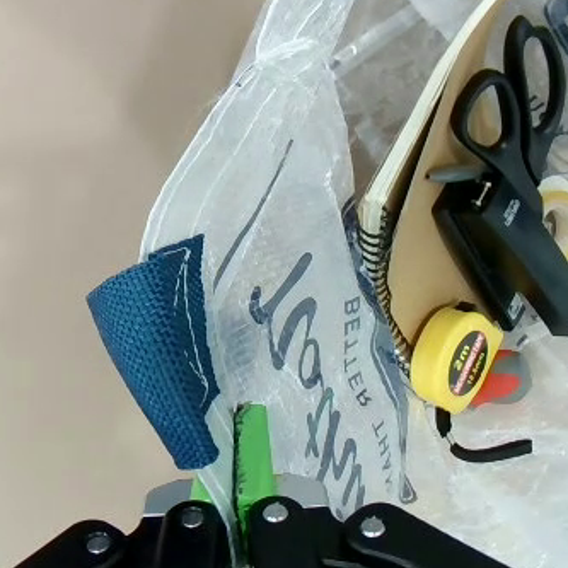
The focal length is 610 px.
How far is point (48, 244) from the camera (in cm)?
34.6
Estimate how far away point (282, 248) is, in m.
0.14
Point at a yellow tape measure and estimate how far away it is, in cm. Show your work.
Location: (459, 341)
Edge pixels: (430, 402), (475, 310)
Size in pixels = √((475 − 430)² + (402 − 310)²) = 102 px
Actual size ≈ 3.6 cm
Distance = focal length × actual size / size in pixels = 610 × 3.6 / 102 = 21.5 cm
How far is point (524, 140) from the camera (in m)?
0.18
